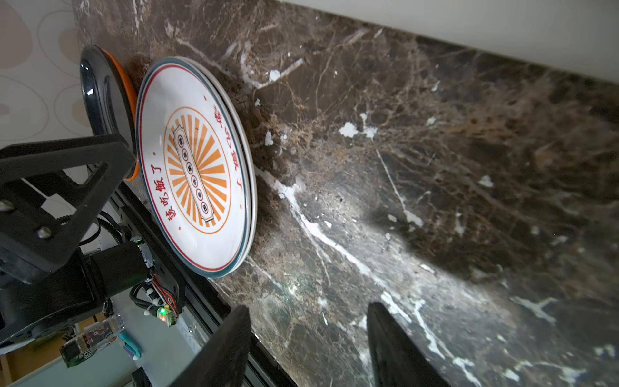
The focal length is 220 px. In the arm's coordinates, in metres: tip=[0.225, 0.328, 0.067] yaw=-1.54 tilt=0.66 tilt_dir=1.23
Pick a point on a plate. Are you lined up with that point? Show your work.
Plate: pixel (190, 151)
Going straight down, the gripper lands at: (357, 259)
Offset right in the picture ≈ -0.165 m
Offset up in the picture ≈ 0.058 m
Picture right, in the arm's axes = (cos(yaw), sin(yaw)) = (cos(-1.54), sin(-1.54)) = (0.031, -1.000)
Picture up, in the arm's axes = (-sin(yaw), cos(yaw)) = (1.000, 0.031)
Move = offset right * picture right + offset up * picture up = -0.165 * (0.031, -1.000) + 0.058 * (1.000, 0.031) = (0.053, 0.167) m
New position = tip + move = (0.225, 0.328) + (0.053, 0.167) = (0.278, 0.495) m
Distance to move = sqrt(0.053^2 + 0.167^2) = 0.175 m
Lined up (within 0.02 m)? 0.175 >= 0.02, so no
